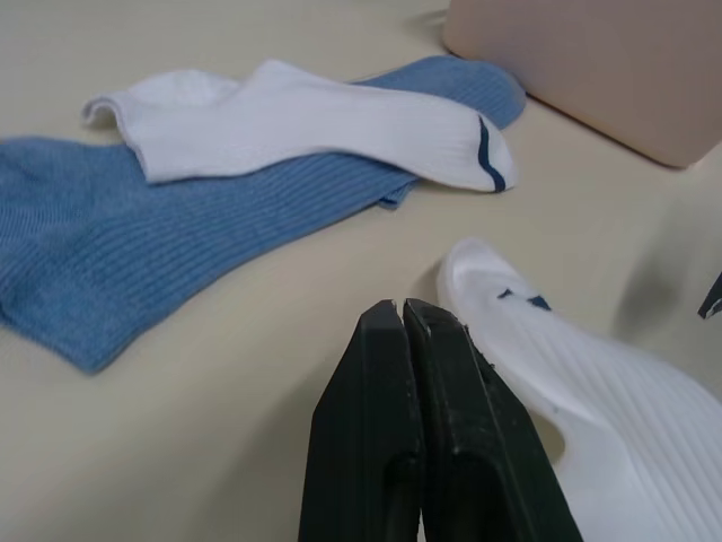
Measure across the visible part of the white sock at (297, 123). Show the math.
Actual size ≈ 19.9 cm
Edges: (83, 118), (496, 128)
Size in pixels = √((496 - 83)² + (128 - 118)²) = 413 px
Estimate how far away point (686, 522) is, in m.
0.112
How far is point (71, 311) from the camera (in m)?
0.126
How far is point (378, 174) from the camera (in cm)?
20.4
